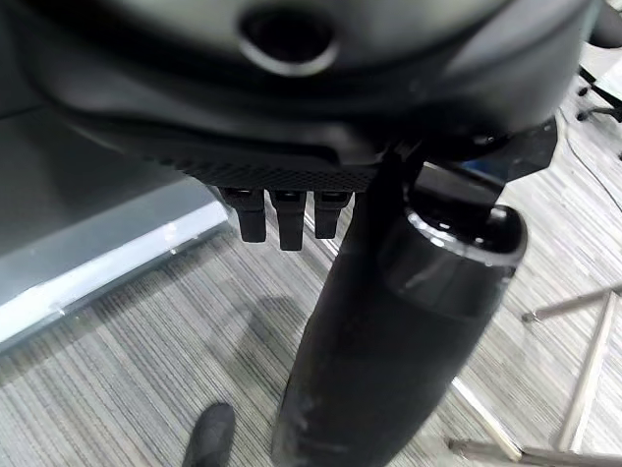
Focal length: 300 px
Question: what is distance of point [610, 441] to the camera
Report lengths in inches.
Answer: roughly 29.1 inches

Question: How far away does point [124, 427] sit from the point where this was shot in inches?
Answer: roughly 19.8 inches

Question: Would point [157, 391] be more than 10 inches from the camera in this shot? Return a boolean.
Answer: true

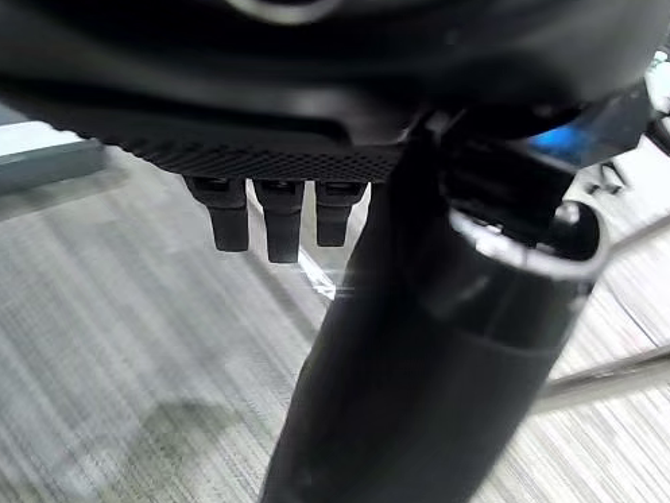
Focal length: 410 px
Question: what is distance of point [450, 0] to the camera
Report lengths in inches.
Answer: roughly 1.7 inches

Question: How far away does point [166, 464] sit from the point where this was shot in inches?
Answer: roughly 22.7 inches

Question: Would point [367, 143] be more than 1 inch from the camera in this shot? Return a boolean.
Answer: true

